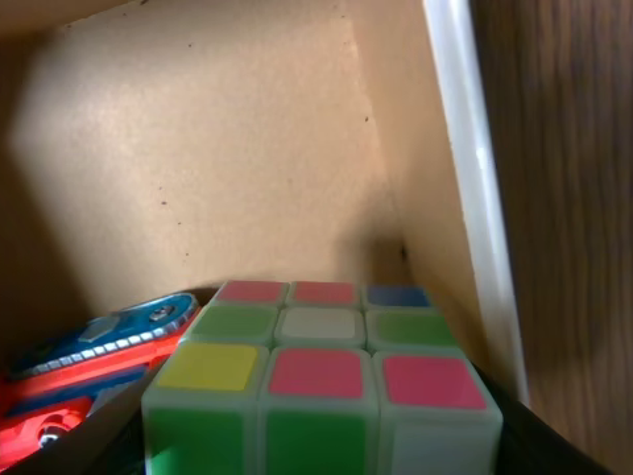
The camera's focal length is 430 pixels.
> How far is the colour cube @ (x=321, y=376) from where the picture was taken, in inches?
Around 2.9in.
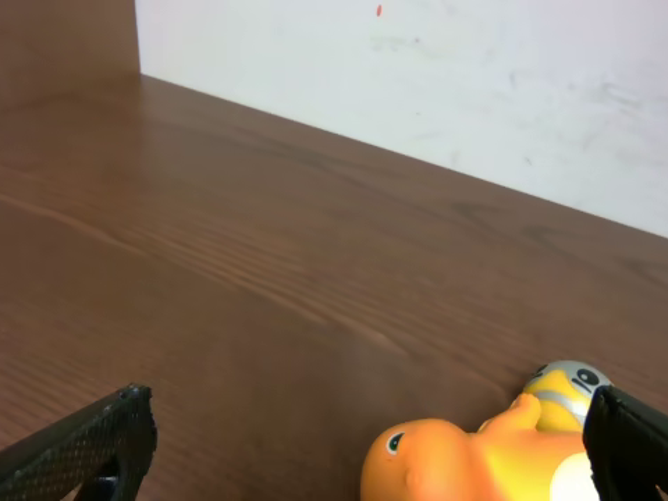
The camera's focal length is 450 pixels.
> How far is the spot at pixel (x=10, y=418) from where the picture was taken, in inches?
Around 10.1in.
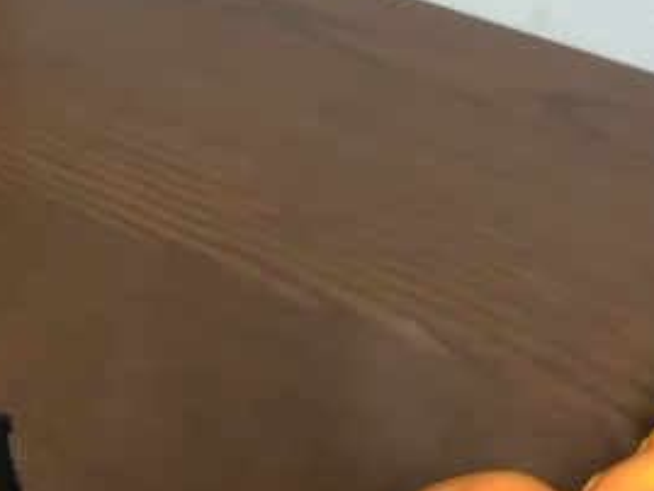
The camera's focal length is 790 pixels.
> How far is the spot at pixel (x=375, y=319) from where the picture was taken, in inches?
Around 13.7in.
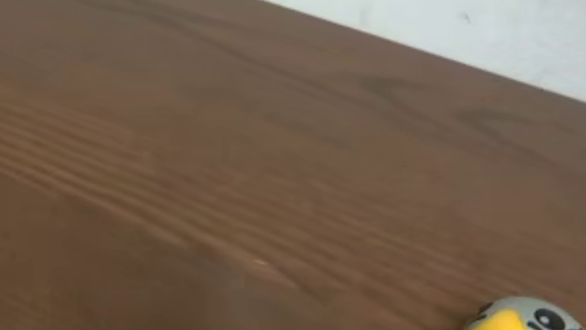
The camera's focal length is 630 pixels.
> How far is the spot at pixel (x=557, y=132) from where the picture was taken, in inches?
Around 21.6in.
